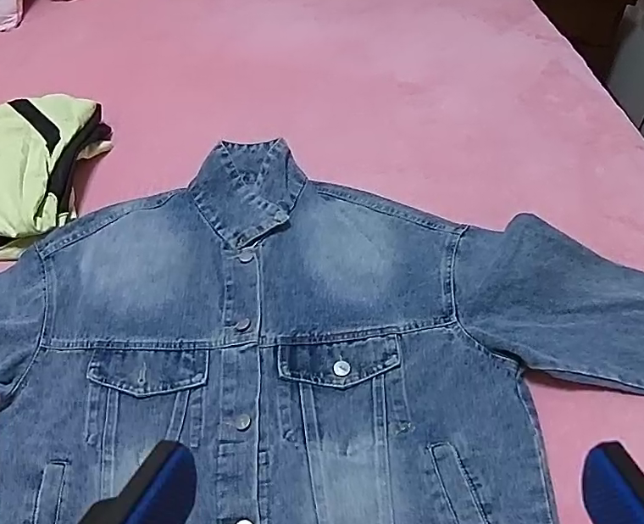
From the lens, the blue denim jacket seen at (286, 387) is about 19.5 in away.
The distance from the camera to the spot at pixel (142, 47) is 38.5 in.
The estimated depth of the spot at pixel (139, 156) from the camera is 29.0 in.
